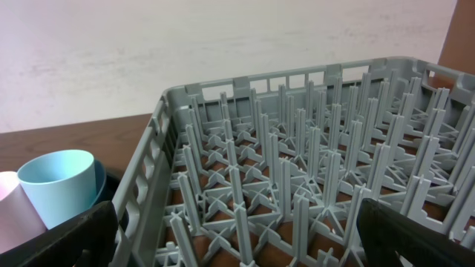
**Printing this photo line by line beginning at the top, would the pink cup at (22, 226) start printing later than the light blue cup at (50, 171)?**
yes

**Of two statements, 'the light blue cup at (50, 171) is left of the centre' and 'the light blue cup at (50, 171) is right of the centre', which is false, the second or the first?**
the second

